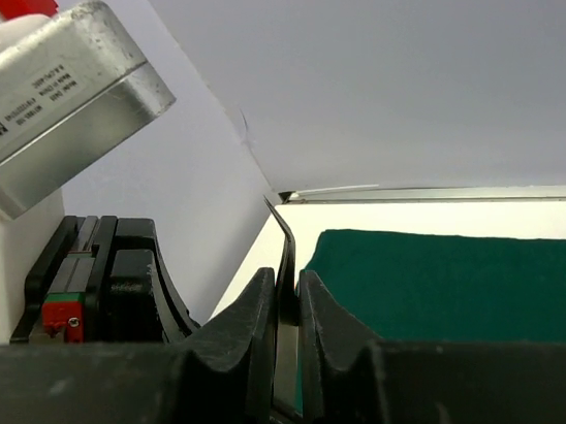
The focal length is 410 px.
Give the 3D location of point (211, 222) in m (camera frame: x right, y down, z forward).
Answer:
(-0.122, 0.018, 0.696)

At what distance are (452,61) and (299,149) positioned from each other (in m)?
0.298

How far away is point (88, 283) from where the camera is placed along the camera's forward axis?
0.339 ft

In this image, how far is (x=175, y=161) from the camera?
63.1 centimetres

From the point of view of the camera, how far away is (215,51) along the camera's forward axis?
0.610m

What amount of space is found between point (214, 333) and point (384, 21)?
0.468 m

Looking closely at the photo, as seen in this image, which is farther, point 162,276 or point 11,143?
point 162,276

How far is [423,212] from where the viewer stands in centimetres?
59.3

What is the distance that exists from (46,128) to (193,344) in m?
0.052

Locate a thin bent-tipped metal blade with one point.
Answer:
[286,245]

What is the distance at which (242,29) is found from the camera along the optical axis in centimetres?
55.8

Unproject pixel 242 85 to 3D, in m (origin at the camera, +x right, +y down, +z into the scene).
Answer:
(-0.064, -0.199, 0.644)

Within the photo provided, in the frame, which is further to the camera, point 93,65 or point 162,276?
point 162,276

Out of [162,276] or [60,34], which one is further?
[162,276]

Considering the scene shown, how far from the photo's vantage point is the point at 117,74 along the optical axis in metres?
0.082

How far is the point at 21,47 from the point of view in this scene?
0.252 feet

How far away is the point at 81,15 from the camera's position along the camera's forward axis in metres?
0.077

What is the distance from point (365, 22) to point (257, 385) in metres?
0.486
